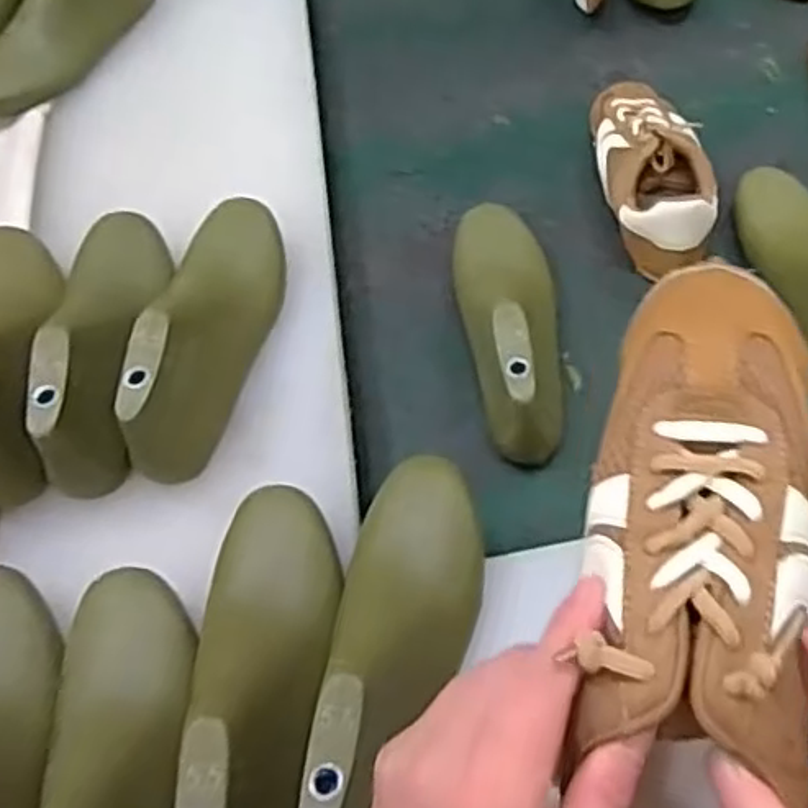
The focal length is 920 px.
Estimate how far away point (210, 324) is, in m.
0.592
